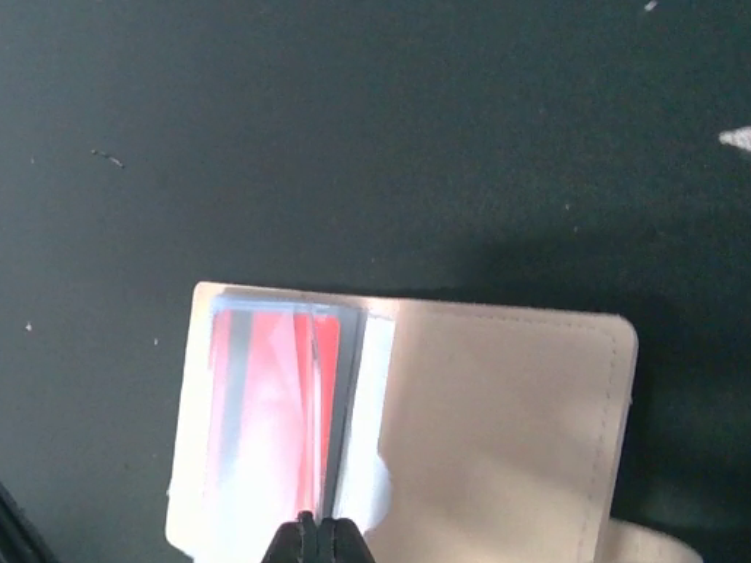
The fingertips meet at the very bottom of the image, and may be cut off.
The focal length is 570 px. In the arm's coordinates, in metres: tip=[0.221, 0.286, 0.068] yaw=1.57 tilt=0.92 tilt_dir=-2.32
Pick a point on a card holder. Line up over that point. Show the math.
Card holder: pixel (462, 436)
Going straight down, the gripper lands at: (466, 514)
Error right in the picture: about 0.000 m
Error up in the picture: about 0.018 m
Picture right, in the arm's axes = (cos(yaw), sin(yaw)) = (cos(1.57), sin(1.57)) = (0.001, 1.000)
Picture up, in the arm's axes = (-sin(yaw), cos(yaw)) = (-1.000, 0.001)
Move = error right * picture right + error up * picture up = 0.000 * (0.001, 1.000) + 0.018 * (-1.000, 0.001) = (-0.018, 0.000) m
New position = tip + move = (0.221, 0.286) + (-0.018, 0.000) = (0.203, 0.286) m
Distance to move = sqrt((-0.018)^2 + 0.000^2) = 0.018 m
Already lined up (within 0.02 m)? 0.018 < 0.02, so yes
